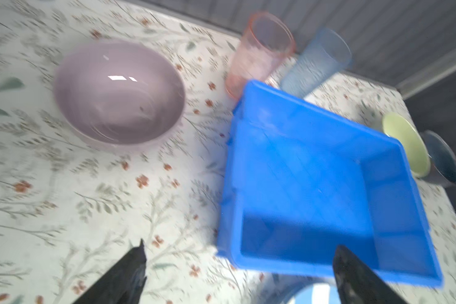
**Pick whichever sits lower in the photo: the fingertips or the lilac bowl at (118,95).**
the fingertips

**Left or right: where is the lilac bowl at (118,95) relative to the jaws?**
left

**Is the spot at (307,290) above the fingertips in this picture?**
no

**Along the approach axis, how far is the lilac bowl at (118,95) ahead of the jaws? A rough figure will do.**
~27 centimeters

